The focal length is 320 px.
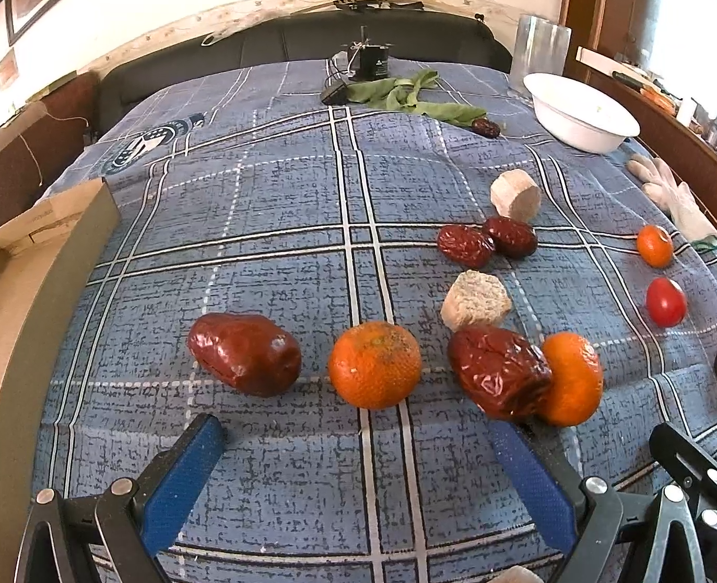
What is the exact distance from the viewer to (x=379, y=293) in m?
0.147

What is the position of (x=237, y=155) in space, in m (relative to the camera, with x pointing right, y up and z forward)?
(-0.095, 0.109, 0.226)

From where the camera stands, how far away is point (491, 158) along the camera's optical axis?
21.9cm

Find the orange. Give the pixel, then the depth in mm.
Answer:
[374, 364], 98 mm

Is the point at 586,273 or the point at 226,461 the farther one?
the point at 586,273

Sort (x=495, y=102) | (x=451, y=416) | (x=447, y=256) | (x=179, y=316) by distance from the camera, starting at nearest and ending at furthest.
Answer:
(x=451, y=416), (x=179, y=316), (x=447, y=256), (x=495, y=102)

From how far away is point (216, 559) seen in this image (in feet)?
0.241

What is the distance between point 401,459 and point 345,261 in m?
0.096

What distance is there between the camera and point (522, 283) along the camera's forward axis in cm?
15.1

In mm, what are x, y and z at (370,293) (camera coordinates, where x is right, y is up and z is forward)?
(5, -1, 147)

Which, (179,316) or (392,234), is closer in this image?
(179,316)

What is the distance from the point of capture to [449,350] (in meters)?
0.111

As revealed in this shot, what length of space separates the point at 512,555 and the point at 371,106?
1.193ft

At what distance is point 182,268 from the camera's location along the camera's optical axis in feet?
0.522

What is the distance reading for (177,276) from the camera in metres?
0.156

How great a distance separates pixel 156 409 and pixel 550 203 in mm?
267

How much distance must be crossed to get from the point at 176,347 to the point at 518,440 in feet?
0.465

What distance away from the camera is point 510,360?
0.299 feet
